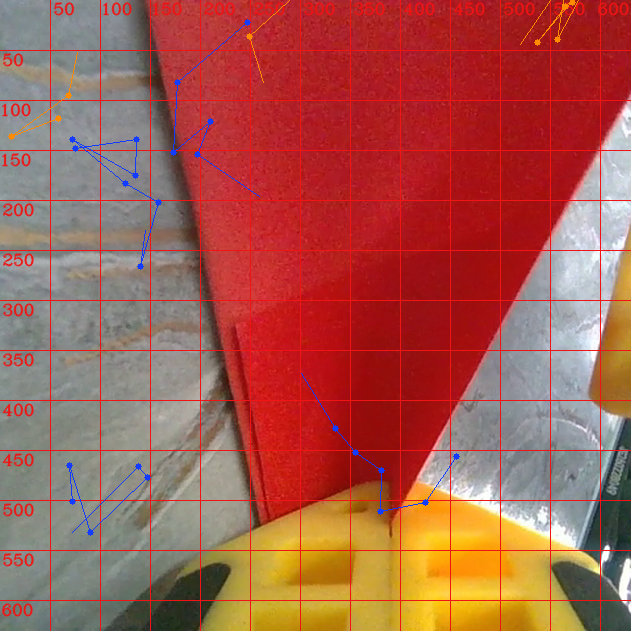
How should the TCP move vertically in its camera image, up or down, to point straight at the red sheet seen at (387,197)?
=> Up
